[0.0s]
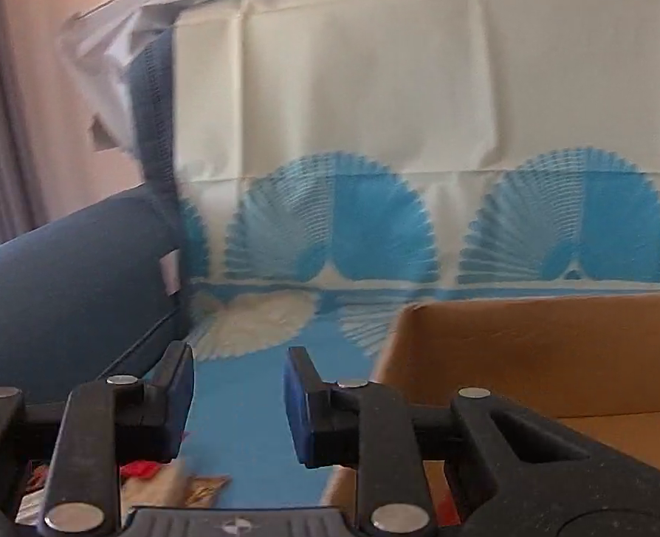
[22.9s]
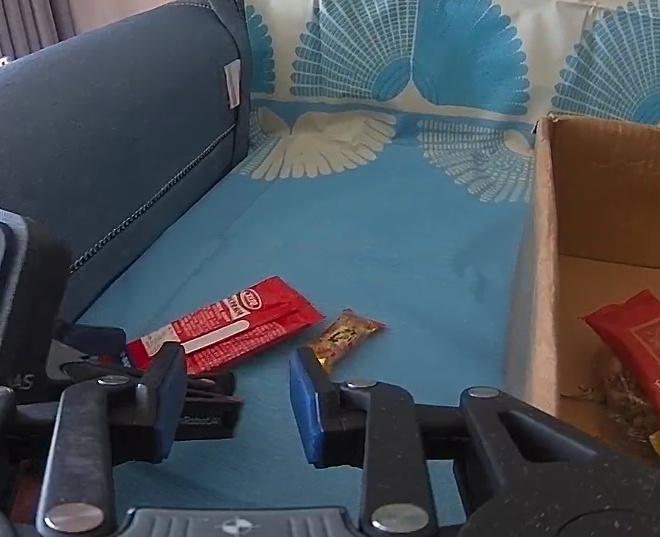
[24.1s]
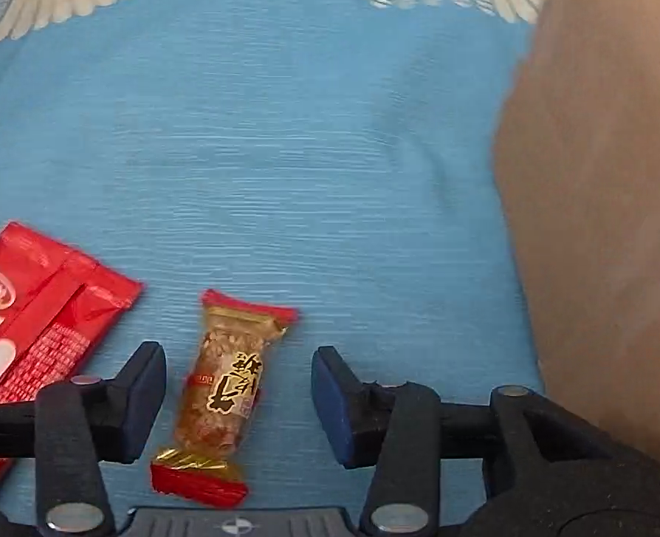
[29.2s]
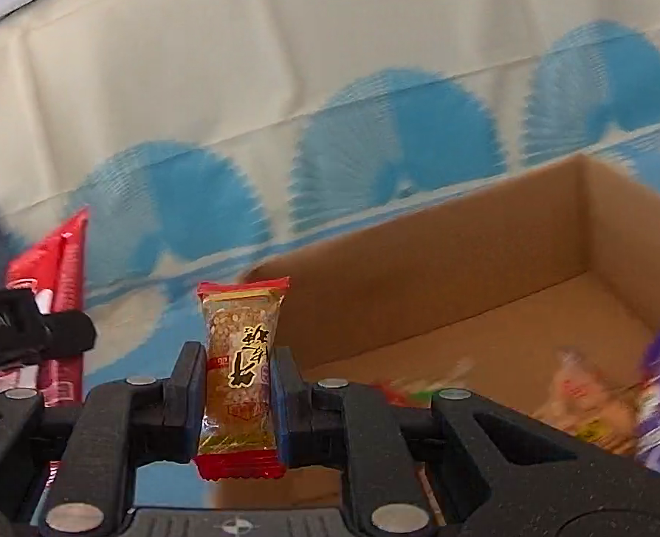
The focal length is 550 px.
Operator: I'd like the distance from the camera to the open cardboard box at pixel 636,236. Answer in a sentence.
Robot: It's roughly 342 mm from the lens.
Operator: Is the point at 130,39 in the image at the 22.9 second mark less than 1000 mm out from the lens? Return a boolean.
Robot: true
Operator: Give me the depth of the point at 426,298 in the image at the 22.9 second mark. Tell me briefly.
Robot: Somewhere near 392 mm.
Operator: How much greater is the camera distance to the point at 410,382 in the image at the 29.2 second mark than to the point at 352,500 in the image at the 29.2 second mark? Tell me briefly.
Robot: Close to 327 mm.
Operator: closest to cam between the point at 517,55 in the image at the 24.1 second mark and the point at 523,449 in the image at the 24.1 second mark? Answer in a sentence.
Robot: The point at 523,449 in the image at the 24.1 second mark is the nearer one.
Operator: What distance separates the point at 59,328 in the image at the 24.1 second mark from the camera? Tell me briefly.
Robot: Approximately 169 mm.
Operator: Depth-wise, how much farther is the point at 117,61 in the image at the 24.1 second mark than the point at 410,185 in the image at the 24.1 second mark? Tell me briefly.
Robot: Around 38 mm, I think.
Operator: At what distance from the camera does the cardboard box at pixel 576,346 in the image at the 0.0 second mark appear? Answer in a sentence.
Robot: It's 376 mm away.
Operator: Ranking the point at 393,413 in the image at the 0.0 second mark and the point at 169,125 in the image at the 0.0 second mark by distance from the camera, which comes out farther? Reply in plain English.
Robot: The point at 169,125 in the image at the 0.0 second mark.
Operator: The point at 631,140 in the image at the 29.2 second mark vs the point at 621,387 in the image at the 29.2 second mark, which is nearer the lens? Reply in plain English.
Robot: Closer: the point at 621,387 in the image at the 29.2 second mark
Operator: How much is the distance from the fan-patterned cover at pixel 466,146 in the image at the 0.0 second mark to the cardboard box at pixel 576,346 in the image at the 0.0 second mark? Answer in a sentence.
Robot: It's about 311 mm.
